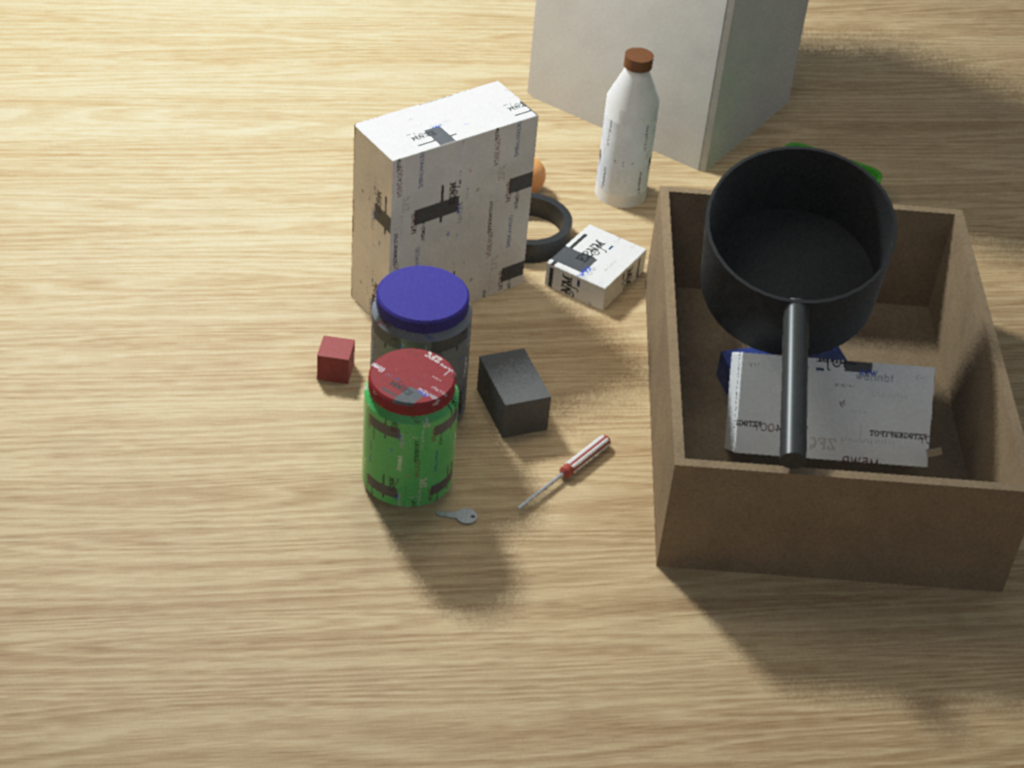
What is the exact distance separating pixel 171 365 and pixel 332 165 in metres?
0.371

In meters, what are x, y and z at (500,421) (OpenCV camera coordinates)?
(-0.011, 0.034, 1.638)

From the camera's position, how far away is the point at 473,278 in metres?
1.772

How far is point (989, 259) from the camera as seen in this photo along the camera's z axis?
1913 millimetres

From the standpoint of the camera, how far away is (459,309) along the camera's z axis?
1564mm

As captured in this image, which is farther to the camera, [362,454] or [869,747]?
[362,454]

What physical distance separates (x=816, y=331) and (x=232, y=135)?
0.737m

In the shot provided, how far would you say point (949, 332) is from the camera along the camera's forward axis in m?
1.747

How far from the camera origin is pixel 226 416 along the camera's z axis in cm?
163.8

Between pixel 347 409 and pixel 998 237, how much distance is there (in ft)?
2.500

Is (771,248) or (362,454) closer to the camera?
(362,454)

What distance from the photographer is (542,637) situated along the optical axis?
4.806 feet

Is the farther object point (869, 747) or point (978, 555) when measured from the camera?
point (978, 555)

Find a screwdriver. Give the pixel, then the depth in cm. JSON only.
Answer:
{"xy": [574, 464], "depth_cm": 160.7}

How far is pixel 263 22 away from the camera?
2.175m

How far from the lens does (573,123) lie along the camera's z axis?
205.5cm

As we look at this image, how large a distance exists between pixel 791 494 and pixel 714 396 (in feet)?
0.810

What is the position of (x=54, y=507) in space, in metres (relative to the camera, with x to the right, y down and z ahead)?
(-0.392, 0.106, 1.535)
